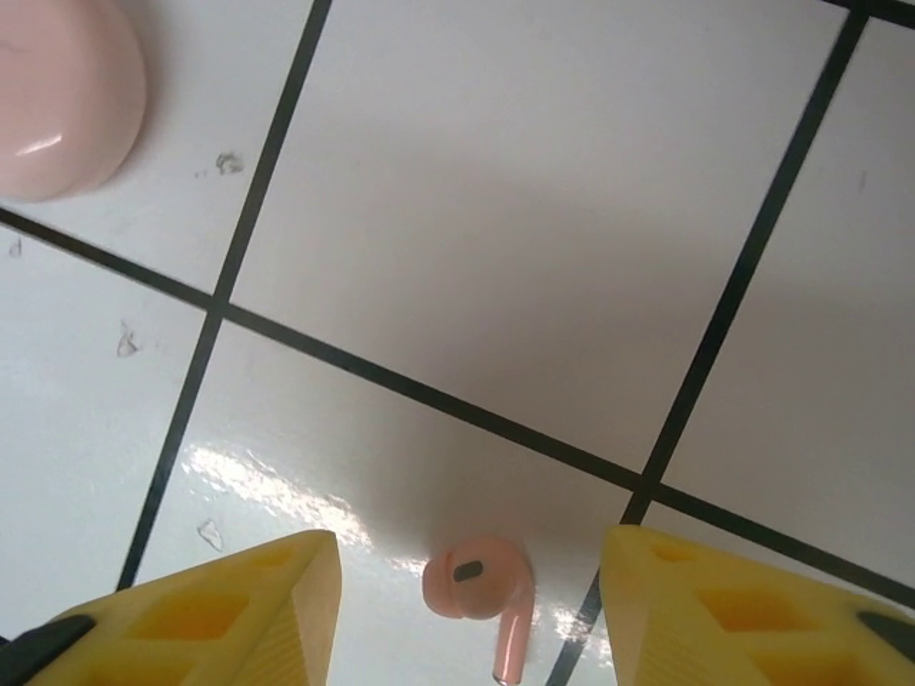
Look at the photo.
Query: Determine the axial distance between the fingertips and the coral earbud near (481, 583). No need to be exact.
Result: 2 centimetres
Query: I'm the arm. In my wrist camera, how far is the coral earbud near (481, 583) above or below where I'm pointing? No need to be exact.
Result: Down: 3 centimetres
